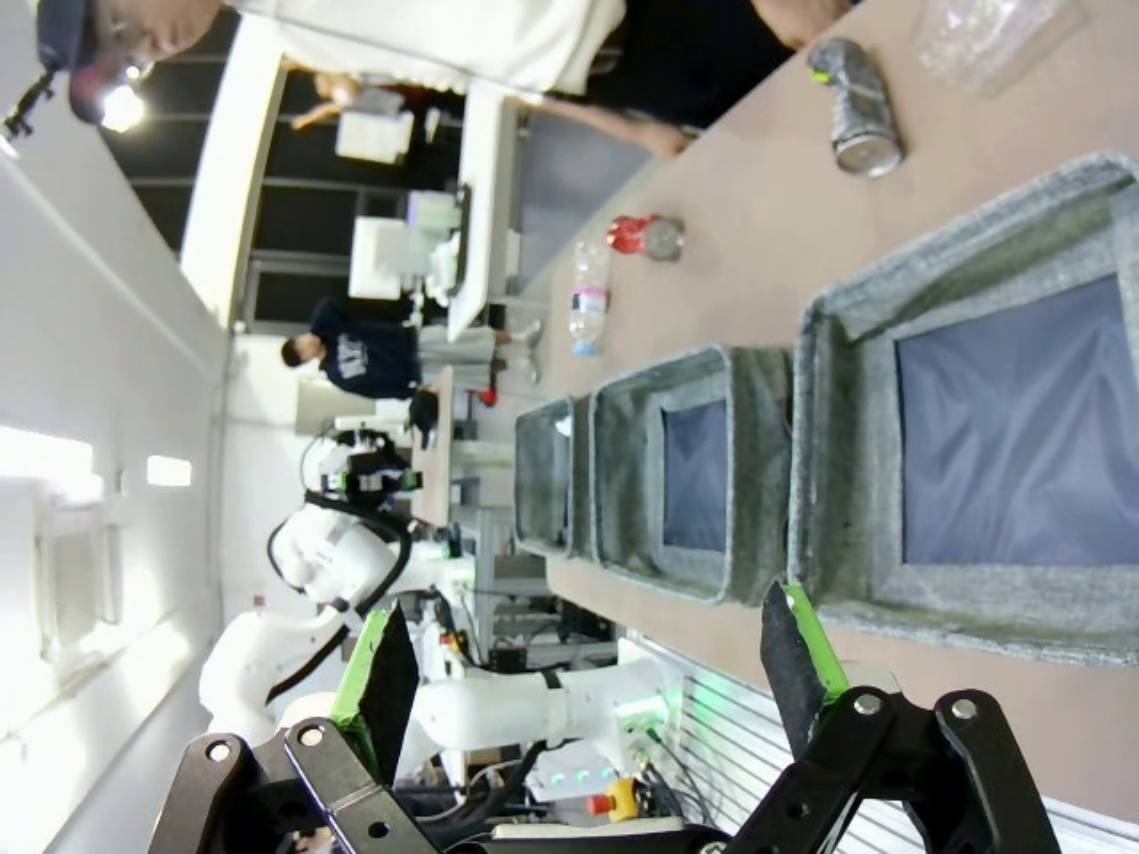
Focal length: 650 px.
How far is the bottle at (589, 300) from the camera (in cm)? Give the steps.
Actual size ≈ 16.9 cm
Opposite edges: (589, 242), (589, 354)
Size in the image = 354 - 242 = 112 px
Distance from the camera = focal length * actual size / size in the image = 650 * 16.9 / 112 = 98.1 cm
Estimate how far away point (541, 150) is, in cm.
452.2
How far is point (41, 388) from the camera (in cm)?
209.4
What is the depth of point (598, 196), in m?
3.498
